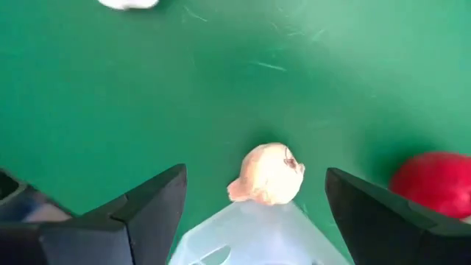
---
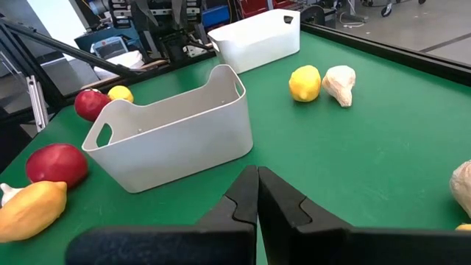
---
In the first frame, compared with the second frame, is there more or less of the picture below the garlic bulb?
less
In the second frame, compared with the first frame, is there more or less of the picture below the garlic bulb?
more
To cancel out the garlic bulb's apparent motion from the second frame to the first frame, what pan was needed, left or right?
left
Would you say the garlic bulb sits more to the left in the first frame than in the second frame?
yes
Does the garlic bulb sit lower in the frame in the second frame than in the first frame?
no
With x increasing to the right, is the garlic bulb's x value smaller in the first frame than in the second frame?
yes
